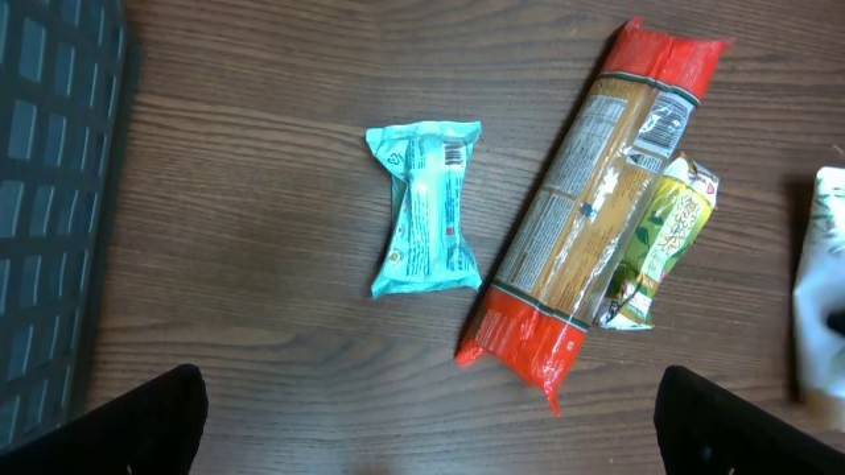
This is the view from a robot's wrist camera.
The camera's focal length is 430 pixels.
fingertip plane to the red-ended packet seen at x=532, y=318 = 17.2 centimeters
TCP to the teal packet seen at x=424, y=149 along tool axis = 22.8 centimeters
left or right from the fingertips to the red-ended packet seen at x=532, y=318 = right
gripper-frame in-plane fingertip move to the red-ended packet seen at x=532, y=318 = 7.6 centimeters to the right, then 10.8 centimeters down
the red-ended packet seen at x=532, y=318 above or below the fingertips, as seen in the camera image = above
